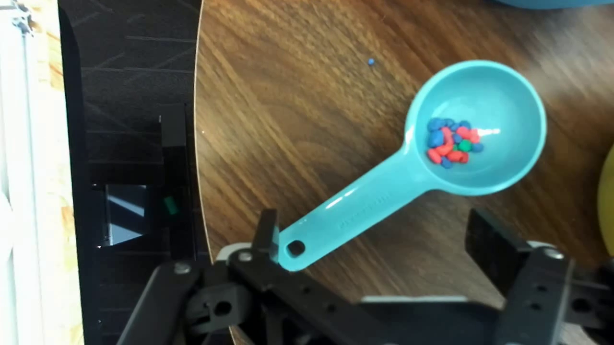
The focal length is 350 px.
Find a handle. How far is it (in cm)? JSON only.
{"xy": [395, 182], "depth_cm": 17.6}
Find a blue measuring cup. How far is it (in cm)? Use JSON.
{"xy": [478, 92], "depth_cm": 18.1}
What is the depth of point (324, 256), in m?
0.19
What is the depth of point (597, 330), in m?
0.11
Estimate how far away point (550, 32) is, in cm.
20.3
